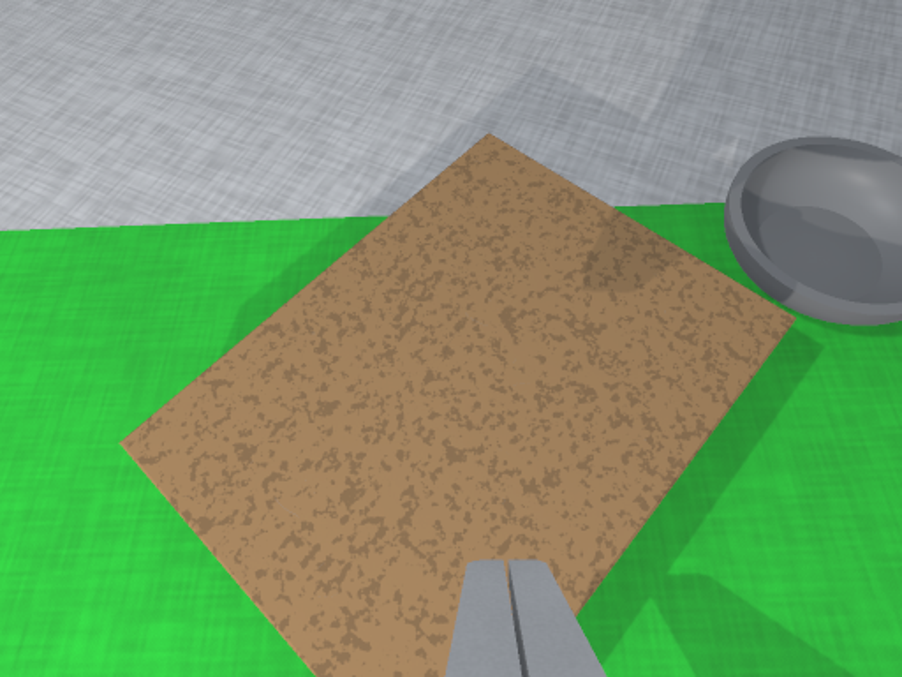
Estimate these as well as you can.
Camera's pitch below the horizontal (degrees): 61 deg
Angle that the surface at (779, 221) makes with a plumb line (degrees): 89 deg
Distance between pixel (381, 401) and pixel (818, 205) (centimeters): 21 centimeters
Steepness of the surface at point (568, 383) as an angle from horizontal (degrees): 0 deg
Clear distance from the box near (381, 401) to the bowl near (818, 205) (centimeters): 2 centimeters
